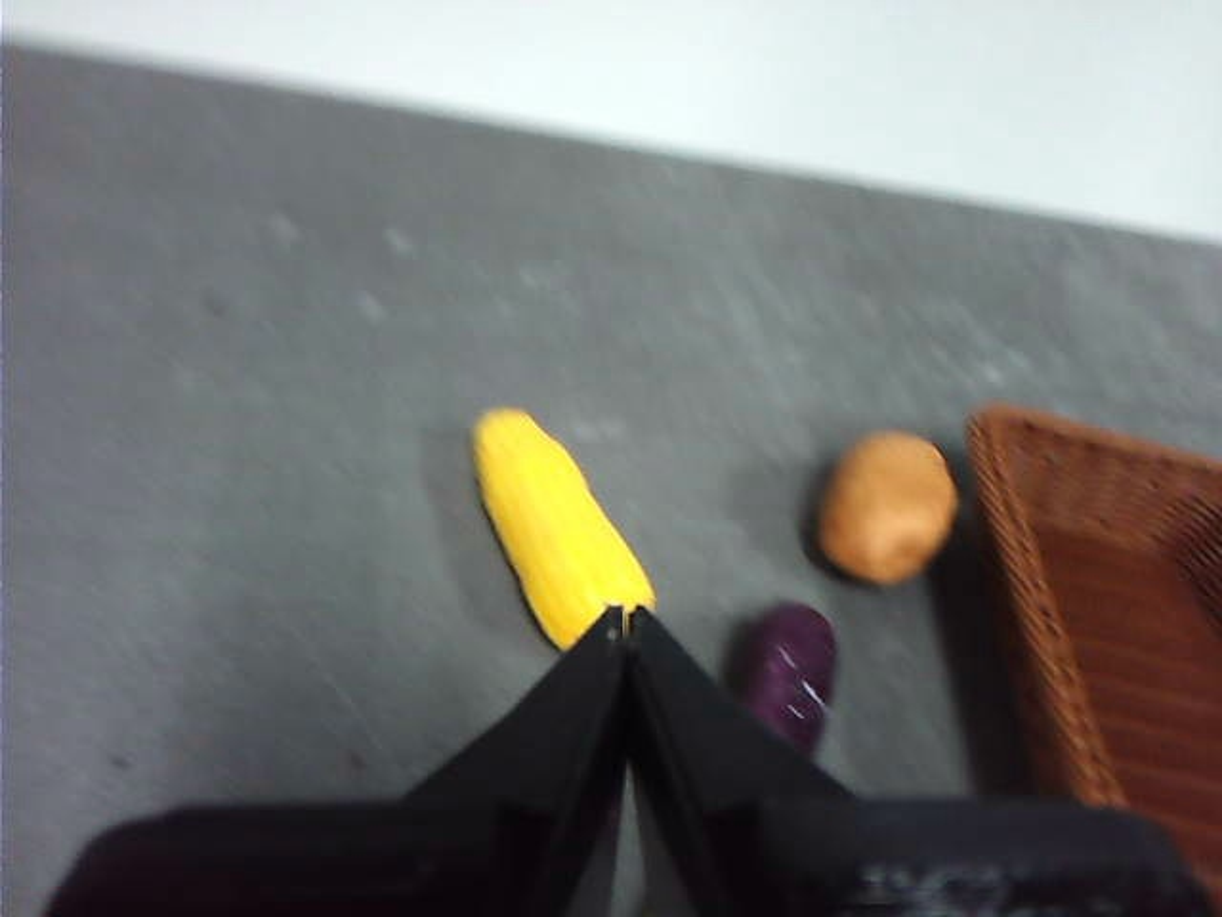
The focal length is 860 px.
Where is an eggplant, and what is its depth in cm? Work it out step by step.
Position in the image: (787, 673)
Endpoints: (742, 661), (832, 687)
Apparent size = sqrt((832 - 742)^2 + (687 - 661)^2) = 94 px
Actual size: about 3.5 cm
Distance = focal length * actual size / apparent size = 860 * 3.5 / 94 = 32.0 cm
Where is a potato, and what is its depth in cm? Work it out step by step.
Position in the image: (888, 505)
Endpoints: (829, 481), (947, 536)
Apparent size = sqrt((947 - 829)^2 + (536 - 481)^2) = 130 px
Actual size: about 5.9 cm
Distance = focal length * actual size / apparent size = 860 * 5.9 / 130 = 39.0 cm
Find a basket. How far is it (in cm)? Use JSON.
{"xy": [1108, 612], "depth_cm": 45.7}
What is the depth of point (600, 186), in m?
0.65
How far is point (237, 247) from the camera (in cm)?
47.9
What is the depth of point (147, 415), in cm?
38.1
